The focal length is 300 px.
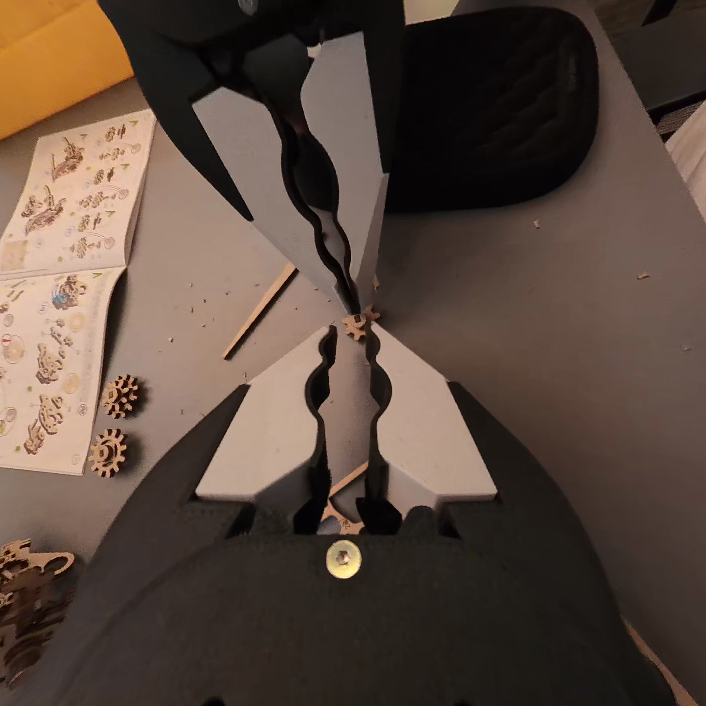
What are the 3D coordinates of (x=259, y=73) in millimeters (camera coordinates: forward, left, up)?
(115, 36, 109)

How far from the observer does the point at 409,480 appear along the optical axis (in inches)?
2.62

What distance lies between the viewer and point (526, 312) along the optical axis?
0.157 m

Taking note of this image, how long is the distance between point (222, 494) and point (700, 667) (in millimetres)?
192

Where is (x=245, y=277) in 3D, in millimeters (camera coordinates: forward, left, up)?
(204, 74, 52)

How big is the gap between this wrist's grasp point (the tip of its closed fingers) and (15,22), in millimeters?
362

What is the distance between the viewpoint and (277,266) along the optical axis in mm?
199

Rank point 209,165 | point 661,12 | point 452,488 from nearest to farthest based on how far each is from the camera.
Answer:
point 452,488, point 209,165, point 661,12

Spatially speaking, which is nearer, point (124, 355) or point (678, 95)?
point (124, 355)

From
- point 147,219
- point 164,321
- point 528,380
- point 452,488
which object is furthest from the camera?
point 147,219

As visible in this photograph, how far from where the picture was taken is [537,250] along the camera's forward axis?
0.162 m

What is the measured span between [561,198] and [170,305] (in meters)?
0.257

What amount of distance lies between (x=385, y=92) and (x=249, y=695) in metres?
0.153

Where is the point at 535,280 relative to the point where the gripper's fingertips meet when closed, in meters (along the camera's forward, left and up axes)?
(0.006, -0.099, 0.025)

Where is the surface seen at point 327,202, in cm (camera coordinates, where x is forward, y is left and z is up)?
(19.3, 1.7, 9.8)

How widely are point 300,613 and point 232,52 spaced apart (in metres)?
0.154

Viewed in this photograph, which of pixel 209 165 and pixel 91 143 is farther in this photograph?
pixel 91 143

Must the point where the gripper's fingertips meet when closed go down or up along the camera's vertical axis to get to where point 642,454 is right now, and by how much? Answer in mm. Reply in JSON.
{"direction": "down", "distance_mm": 60}

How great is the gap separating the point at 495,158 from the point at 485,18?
99mm

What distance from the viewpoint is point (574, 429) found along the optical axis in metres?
0.140

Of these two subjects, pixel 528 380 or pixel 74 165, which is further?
pixel 74 165

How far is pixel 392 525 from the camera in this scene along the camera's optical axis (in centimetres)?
14.7

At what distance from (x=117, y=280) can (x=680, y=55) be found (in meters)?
0.541

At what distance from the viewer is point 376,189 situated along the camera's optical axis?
12.0cm

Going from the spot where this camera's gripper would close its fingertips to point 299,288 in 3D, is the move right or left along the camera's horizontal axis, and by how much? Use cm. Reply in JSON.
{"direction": "left", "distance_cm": 3.4}

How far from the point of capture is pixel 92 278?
22.9 cm

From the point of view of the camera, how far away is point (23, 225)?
26.5 cm
